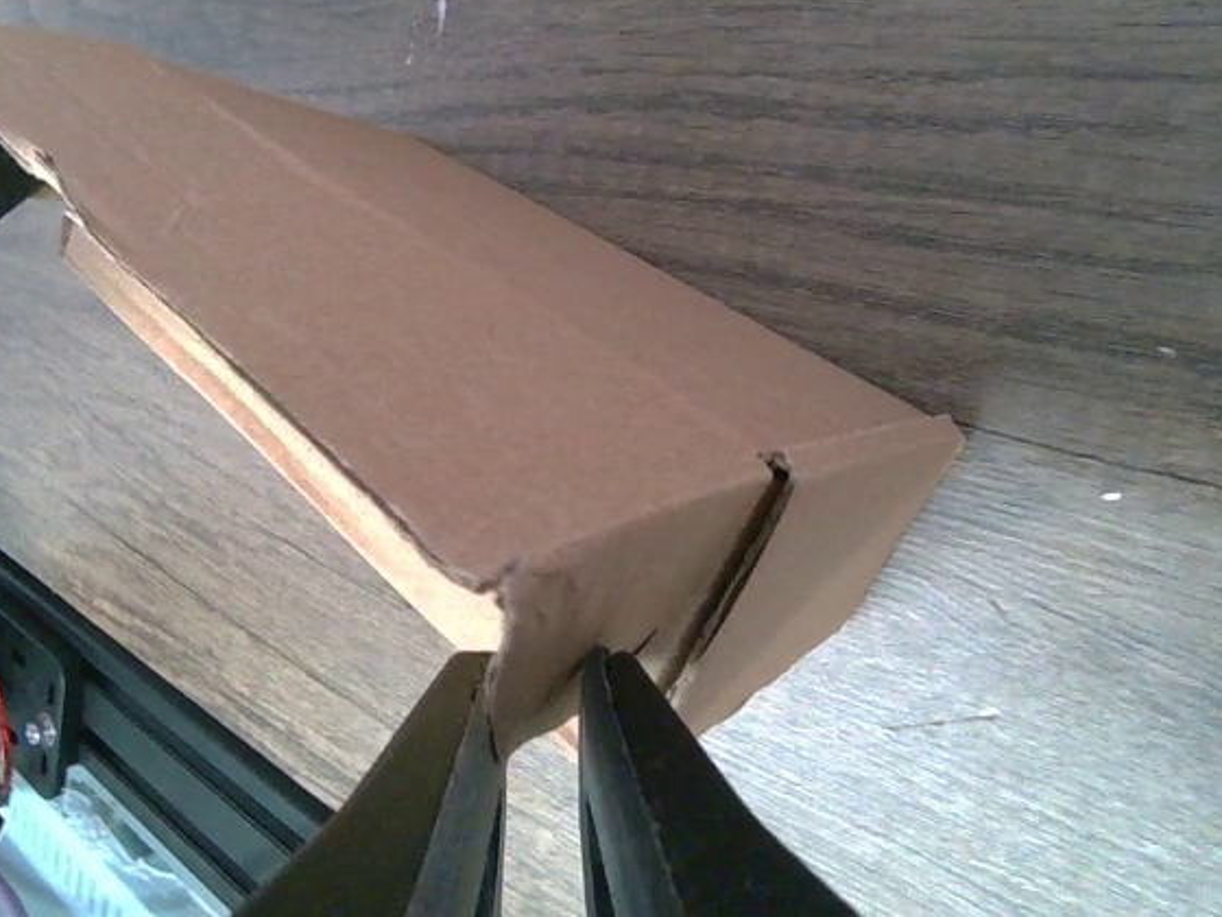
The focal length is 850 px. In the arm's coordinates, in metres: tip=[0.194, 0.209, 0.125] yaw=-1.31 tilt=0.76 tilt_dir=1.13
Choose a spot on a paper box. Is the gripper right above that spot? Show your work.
Paper box: pixel (564, 448)
Going straight down, the gripper lands at: (542, 700)
Error right in the image ≈ 0.003 m
Error up in the image ≈ 0.028 m
Image right, in the arm's axes = (cos(yaw), sin(yaw)) = (cos(-1.31), sin(-1.31)) = (0.258, -0.966)
Image up, in the arm's axes = (-sin(yaw), cos(yaw)) = (0.966, 0.258)
Move = error right × image right + error up × image up = 0.003 × (0.258, -0.966) + 0.028 × (0.966, 0.258) = (0.028, 0.004) m
New position = tip + move = (0.194, 0.209) + (0.028, 0.004) = (0.222, 0.213) m
Distance to move = √(0.028² + 0.004²) = 0.028 m
Lined up (within 0.02 m)? 0.028 ≥ 0.02, so no
